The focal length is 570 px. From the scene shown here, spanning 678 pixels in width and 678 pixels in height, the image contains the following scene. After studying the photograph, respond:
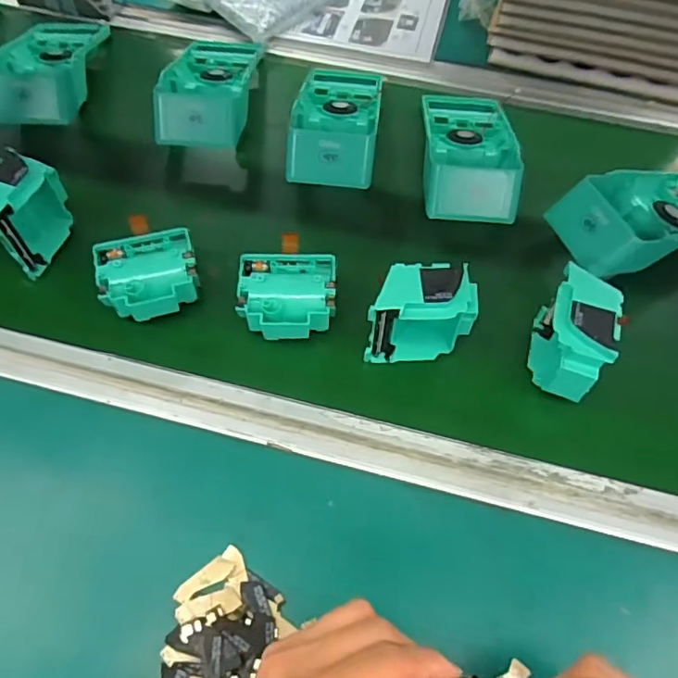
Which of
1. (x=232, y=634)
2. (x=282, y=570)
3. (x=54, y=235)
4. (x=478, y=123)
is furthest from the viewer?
(x=478, y=123)

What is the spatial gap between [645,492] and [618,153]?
0.366 metres

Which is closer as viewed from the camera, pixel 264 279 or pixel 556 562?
pixel 556 562

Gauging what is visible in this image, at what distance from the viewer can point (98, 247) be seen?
17.43 inches

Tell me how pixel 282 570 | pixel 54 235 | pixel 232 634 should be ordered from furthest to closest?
pixel 54 235 → pixel 282 570 → pixel 232 634

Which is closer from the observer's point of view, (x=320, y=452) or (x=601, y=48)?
(x=320, y=452)

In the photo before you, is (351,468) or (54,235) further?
(54,235)

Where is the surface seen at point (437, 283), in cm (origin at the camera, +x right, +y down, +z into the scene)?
(6.8, -3.8, 38.9)

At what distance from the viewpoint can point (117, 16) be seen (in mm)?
675

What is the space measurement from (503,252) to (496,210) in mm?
37

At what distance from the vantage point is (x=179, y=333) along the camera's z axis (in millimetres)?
468

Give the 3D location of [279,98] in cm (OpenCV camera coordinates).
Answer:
(-6.3, -25.5, 60.1)

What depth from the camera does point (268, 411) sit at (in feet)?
1.345

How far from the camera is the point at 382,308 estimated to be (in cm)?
38.0

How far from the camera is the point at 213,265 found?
1.585 ft

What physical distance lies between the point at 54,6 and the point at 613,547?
79.3 centimetres

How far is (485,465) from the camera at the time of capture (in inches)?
15.49

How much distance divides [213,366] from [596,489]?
0.303 meters

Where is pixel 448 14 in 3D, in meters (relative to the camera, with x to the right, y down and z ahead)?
(0.133, -0.395, 0.688)

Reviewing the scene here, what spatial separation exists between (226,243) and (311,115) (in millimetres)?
169

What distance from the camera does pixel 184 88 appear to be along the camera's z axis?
1.868ft

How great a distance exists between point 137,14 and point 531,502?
69.6 cm

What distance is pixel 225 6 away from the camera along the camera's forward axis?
644 mm
